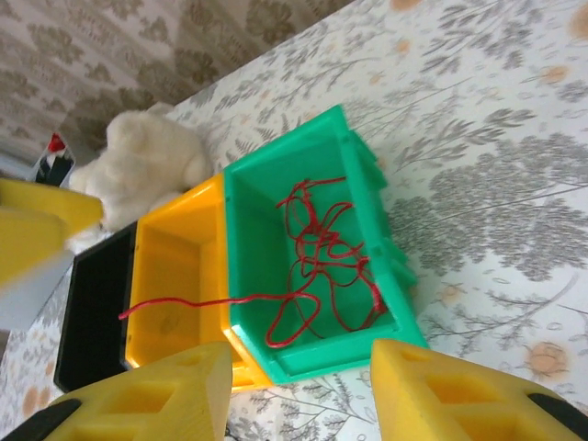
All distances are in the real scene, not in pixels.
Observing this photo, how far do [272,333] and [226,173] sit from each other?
5.58 inches

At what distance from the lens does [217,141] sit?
480 mm

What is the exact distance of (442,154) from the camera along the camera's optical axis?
29.5 cm

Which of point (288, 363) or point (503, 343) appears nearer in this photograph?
point (503, 343)

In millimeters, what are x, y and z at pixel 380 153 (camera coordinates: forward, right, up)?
(329, 77, 61)

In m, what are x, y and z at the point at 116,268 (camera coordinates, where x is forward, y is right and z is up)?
(0.448, -0.227, -0.061)

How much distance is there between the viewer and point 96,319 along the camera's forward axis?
0.411 meters

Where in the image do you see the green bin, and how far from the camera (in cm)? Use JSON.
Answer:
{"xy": [257, 248], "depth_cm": 30.9}

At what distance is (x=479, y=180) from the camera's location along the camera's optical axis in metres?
0.271

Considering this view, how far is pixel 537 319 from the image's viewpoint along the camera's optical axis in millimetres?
222

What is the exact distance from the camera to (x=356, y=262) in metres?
0.297

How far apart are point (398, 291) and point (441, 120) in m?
0.170

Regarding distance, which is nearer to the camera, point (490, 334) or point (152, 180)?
point (490, 334)

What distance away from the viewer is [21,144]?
738 millimetres

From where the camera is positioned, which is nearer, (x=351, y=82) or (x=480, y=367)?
(x=480, y=367)

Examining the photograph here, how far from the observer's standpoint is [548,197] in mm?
241

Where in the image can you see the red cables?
(322,257)

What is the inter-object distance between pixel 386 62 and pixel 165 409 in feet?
1.228

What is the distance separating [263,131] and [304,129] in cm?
16.2
